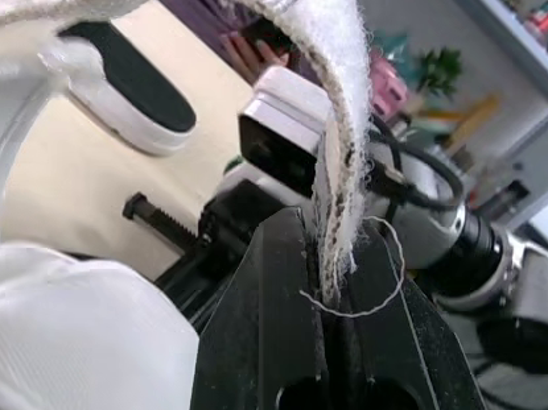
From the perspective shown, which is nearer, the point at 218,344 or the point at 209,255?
the point at 218,344

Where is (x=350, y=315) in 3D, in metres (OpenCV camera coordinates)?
(0.009, 0.014, 0.065)

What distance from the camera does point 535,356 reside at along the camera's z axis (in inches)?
13.37

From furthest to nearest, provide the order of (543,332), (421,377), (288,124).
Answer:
(543,332) → (288,124) → (421,377)

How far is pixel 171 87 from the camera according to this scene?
40.4 centimetres

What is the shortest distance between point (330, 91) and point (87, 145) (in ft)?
0.918

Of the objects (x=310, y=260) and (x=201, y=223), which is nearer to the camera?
(x=310, y=260)

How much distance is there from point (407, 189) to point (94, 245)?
155mm

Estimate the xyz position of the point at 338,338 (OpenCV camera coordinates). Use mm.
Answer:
(8, 17, 66)

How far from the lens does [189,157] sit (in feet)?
1.339

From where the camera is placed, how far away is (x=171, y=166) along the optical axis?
377 millimetres

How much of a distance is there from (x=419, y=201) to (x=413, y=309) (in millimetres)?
190

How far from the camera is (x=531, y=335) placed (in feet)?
1.090

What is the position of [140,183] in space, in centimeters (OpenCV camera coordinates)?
(-8.6, -1.4, 33.2)

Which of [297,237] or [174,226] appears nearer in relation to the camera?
[297,237]

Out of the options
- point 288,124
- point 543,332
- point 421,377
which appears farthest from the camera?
point 543,332

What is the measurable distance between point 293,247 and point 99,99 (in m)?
0.299

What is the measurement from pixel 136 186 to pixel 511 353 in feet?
0.862

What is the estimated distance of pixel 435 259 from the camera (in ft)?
0.985

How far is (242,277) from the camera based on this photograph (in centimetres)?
7.1

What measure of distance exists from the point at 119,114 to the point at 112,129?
0.014 metres

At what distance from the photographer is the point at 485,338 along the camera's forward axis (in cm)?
34.6

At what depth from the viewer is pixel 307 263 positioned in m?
0.072
